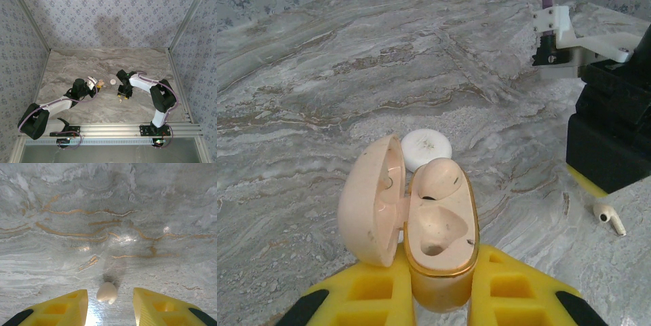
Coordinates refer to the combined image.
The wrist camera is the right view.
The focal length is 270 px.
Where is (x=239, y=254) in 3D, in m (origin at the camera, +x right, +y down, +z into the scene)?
(-0.144, 0.068, 0.197)

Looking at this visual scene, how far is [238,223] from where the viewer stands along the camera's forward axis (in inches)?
8.28

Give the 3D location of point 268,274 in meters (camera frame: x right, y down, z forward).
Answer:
(-0.118, 0.080, 0.189)

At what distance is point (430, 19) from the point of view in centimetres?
43.7

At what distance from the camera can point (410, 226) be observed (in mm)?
78

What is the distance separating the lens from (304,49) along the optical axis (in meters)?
0.363

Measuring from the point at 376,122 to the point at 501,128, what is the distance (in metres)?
0.137

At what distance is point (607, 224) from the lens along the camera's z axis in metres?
0.231

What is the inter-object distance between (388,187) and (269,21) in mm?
454

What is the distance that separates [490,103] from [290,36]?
0.306 meters

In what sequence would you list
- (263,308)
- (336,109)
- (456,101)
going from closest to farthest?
(263,308)
(336,109)
(456,101)

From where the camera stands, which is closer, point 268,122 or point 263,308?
point 263,308

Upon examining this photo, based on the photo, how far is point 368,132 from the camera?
278 mm

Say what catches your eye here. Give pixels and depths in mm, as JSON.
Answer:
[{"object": "charging case", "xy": [441, 224], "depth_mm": 81}]

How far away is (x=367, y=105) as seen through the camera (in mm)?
304

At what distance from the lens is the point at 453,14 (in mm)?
454

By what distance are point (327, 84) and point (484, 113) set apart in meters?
0.191

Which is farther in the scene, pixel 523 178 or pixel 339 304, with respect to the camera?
pixel 523 178
